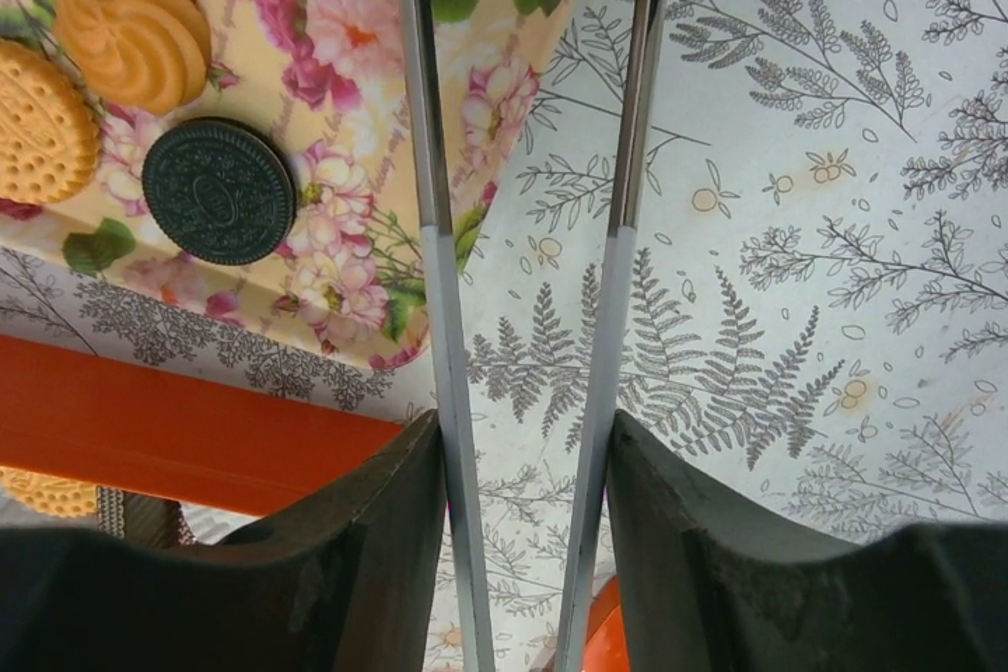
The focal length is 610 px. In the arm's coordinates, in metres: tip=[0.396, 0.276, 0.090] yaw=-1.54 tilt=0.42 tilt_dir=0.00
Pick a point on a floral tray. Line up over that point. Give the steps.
Floral tray: pixel (307, 69)
Where the gripper would land: (525, 293)
Error right in the image: about -0.066 m
Error up in the image: about 0.078 m
Image right, in the arm's axes = (cos(yaw), sin(yaw)) = (cos(-1.54), sin(-1.54)) = (0.031, -1.000)
Image up, in the arm's axes = (-sin(yaw), cos(yaw)) = (1.000, 0.031)
Move = error right * image right + error up * image up = -0.066 * (0.031, -1.000) + 0.078 * (1.000, 0.031) = (0.076, 0.068) m
Goal = tip + move = (0.396, 0.276) + (0.076, 0.068) = (0.472, 0.344) m
Length of the move = sqrt(0.076^2 + 0.068^2) = 0.102 m
Already lined up (within 0.02 m)? 0.102 >= 0.02, so no
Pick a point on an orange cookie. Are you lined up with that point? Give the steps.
Orange cookie: pixel (14, 129)
Where the gripper would land: (525, 293)
Error right in the image: about -0.153 m
Error up in the image: about 0.063 m
Image right, in the arm's axes = (cos(yaw), sin(yaw)) = (cos(-1.54), sin(-1.54)) = (0.031, -1.000)
Image up, in the arm's axes = (-sin(yaw), cos(yaw)) = (1.000, 0.031)
Move = error right * image right + error up * image up = -0.153 * (0.031, -1.000) + 0.063 * (1.000, 0.031) = (0.058, 0.155) m
Goal = tip + move = (0.396, 0.276) + (0.058, 0.155) = (0.454, 0.431) m
Length of the move = sqrt(0.058^2 + 0.155^2) = 0.165 m
Lined up (within 0.02 m)? 0.165 >= 0.02, so no
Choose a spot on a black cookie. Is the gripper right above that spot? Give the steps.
Black cookie: pixel (220, 192)
Where the gripper would land: (525, 293)
Error right in the image: about -0.096 m
Error up in the image: about 0.043 m
Image right, in the arm's axes = (cos(yaw), sin(yaw)) = (cos(-1.54), sin(-1.54)) = (0.031, -1.000)
Image up, in the arm's axes = (-sin(yaw), cos(yaw)) = (1.000, 0.031)
Move = error right * image right + error up * image up = -0.096 * (0.031, -1.000) + 0.043 * (1.000, 0.031) = (0.040, 0.097) m
Goal = tip + move = (0.396, 0.276) + (0.040, 0.097) = (0.436, 0.373) m
Length of the move = sqrt(0.040^2 + 0.097^2) = 0.105 m
Lined up (within 0.02 m)? 0.105 >= 0.02, so no
